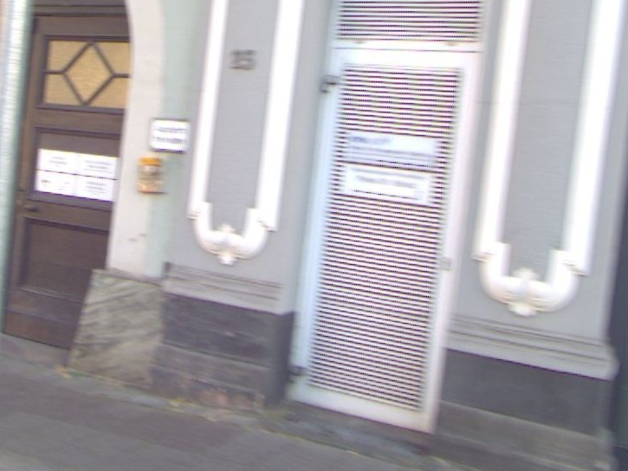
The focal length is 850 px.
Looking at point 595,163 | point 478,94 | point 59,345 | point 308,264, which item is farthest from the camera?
point 59,345

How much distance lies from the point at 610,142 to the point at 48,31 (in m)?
3.99

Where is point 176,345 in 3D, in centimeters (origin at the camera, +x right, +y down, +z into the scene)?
(-89, 68, 543)

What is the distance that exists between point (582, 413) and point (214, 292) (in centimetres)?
218

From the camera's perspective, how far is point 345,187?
5.34m

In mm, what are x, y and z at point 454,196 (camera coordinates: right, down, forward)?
(806, -220, 5139)

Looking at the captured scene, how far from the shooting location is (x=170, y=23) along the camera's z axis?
18.4ft

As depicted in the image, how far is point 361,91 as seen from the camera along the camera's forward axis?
534 centimetres

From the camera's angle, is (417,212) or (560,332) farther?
(417,212)

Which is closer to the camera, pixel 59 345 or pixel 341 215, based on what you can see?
pixel 341 215

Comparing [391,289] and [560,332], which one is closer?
[560,332]

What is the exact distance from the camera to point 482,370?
4.72 meters

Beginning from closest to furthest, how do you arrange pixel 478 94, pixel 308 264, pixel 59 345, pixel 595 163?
pixel 595 163
pixel 478 94
pixel 308 264
pixel 59 345

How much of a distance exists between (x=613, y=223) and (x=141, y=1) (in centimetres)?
329

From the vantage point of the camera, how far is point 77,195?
6.27 m

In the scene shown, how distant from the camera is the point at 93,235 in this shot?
242 inches

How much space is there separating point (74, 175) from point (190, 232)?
53.6 inches

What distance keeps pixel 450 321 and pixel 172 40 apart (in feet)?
8.18

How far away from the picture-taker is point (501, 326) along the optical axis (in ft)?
15.7

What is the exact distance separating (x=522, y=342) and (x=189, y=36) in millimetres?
2751

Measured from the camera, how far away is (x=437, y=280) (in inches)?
202

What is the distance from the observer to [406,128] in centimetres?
523

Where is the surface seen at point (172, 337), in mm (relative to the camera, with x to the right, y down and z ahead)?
(-918, 631, 5448)
